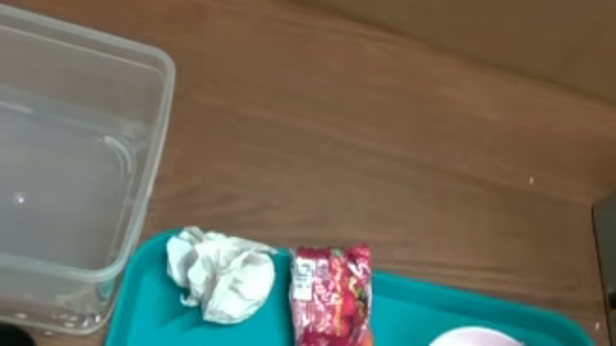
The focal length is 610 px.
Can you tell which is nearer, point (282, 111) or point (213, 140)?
point (213, 140)

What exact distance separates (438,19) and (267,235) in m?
0.32

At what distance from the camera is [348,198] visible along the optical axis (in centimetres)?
55.7

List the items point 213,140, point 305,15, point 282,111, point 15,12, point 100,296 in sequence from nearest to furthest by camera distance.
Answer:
point 100,296 < point 15,12 < point 213,140 < point 282,111 < point 305,15

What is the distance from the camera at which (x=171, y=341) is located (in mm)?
437

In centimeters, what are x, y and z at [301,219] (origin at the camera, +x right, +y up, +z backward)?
(-0.6, -4.1, -53.1)

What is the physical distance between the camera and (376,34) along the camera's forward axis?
683mm

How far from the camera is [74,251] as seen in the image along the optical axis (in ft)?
1.48

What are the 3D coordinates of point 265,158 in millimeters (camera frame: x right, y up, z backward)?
(-39, 12, -554)

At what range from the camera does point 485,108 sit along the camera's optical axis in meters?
0.67

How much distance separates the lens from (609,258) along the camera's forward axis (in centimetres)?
59.6

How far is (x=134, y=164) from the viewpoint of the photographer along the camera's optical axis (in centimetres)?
50.3

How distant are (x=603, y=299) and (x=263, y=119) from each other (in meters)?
0.36

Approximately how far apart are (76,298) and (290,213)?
0.21 m

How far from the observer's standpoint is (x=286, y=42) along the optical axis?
2.096 feet

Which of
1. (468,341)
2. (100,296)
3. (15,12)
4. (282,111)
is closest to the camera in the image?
(100,296)

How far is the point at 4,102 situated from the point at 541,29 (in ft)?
1.74

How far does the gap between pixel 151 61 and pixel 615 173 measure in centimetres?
51.2

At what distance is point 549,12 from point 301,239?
0.36 m

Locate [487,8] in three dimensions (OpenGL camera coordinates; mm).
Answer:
(184, 167, -656)

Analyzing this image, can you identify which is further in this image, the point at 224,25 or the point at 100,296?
the point at 224,25

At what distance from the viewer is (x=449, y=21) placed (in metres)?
0.67

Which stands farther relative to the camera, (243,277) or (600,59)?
(600,59)
